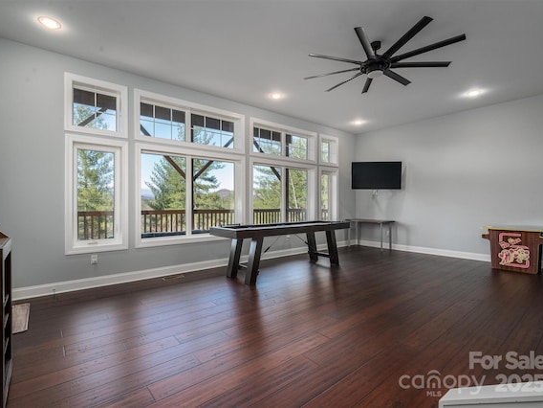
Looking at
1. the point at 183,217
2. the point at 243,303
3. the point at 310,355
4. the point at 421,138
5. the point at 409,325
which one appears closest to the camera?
the point at 310,355

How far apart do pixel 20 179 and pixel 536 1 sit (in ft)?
18.4

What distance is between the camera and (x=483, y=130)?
5.81 metres

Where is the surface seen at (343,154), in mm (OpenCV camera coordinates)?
(1860, -1277, 7634)

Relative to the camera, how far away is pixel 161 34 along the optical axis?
3.21 meters

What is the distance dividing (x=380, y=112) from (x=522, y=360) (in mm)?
4925

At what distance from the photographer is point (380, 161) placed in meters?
7.38

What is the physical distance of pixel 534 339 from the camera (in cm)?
253

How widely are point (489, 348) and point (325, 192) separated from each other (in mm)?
5255

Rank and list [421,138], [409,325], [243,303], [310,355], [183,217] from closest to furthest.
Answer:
[310,355]
[409,325]
[243,303]
[183,217]
[421,138]

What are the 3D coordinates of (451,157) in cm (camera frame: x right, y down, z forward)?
(375, -97, 622)

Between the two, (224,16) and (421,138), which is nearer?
(224,16)

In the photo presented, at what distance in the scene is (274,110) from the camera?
19.4ft

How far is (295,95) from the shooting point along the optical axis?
5.07 metres

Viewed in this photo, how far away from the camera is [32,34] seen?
313 cm

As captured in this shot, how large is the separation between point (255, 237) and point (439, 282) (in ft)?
8.95

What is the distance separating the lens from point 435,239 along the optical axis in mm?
6456

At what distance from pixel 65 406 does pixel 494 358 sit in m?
2.89

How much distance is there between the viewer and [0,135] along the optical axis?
3.20 m

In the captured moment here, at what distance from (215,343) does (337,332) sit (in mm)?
1072

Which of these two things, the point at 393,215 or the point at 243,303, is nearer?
the point at 243,303

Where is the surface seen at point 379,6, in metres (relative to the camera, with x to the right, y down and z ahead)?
(1.01, -1.86, 2.79)

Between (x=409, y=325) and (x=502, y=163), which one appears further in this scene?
(x=502, y=163)
